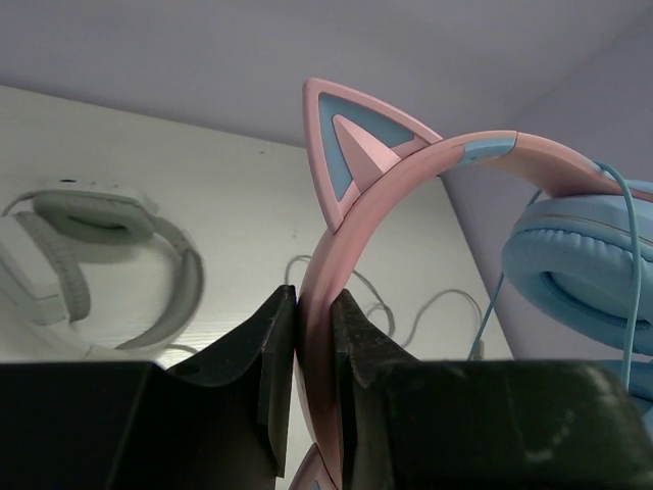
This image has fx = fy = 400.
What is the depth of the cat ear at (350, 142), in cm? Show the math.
Real span ≈ 4.0 cm
Opposite edges: (304, 89), (380, 177)
Span in pixels = √((380 − 304)² + (177 − 89)²) = 116 px
Depth = focal length × real span / span in pixels = 400 × 4.0 / 116 = 13.8 cm
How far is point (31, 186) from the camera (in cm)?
45.8
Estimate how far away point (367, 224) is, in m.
0.135
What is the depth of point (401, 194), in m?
0.140
